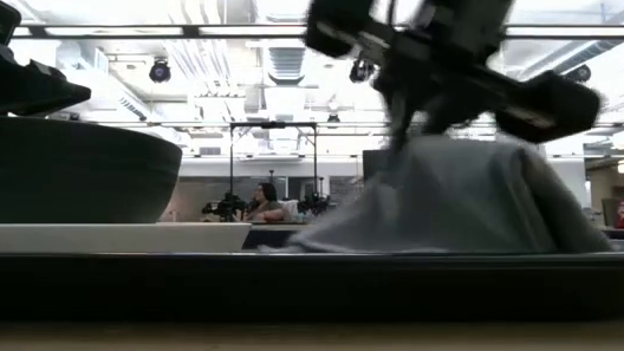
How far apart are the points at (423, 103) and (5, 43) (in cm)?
41.3
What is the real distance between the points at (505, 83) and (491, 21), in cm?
3.8
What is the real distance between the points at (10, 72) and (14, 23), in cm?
8.4
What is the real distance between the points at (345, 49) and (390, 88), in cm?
4.7
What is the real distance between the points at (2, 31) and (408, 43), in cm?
38.9
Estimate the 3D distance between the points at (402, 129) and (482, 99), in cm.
4.8
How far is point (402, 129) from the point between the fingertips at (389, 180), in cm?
3.4
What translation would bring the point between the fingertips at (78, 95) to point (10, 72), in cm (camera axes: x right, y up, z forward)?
-4.8, 1.5, -2.5
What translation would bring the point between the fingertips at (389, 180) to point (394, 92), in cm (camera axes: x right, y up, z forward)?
0.7, 5.9, 1.4
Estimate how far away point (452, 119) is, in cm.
23.0
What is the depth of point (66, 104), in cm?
38.1
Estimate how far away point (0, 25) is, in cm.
37.8
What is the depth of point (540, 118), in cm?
25.1
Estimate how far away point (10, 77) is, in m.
0.348
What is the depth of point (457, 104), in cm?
22.8
